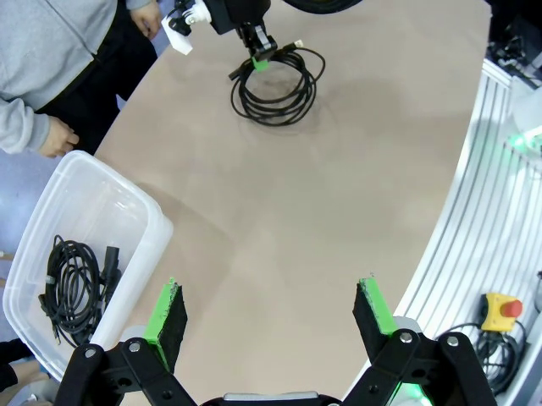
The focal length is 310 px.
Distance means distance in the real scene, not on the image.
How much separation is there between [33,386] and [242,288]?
1.951m

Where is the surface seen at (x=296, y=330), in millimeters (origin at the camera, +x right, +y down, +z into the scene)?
(40, 184, 438)

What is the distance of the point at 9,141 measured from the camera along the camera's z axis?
0.446 metres

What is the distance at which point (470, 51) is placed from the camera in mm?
492

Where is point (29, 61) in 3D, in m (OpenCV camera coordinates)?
(-0.462, -0.283, 0.406)

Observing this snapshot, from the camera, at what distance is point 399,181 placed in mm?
462

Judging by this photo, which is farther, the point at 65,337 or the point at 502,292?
the point at 502,292

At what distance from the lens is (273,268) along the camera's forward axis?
457mm

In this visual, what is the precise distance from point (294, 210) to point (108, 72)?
0.567 meters

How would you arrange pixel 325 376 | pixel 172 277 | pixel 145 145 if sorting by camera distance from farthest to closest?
pixel 145 145
pixel 172 277
pixel 325 376

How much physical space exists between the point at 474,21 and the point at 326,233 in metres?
0.620

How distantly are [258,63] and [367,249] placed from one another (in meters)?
0.329

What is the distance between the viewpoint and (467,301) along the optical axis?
0.548 m

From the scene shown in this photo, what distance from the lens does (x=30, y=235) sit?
38.9cm

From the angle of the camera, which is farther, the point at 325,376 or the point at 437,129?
the point at 437,129

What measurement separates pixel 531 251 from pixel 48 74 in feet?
3.786

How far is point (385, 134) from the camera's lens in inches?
18.76

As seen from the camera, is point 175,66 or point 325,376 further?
point 175,66

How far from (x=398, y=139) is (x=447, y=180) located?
4.33 inches

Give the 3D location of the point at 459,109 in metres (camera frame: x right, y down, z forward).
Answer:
(0.350, -0.184, 0.473)

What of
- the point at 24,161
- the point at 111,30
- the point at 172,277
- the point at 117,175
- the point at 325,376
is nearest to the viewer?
the point at 117,175

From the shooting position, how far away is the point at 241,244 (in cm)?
46.7

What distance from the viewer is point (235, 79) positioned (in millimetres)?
516
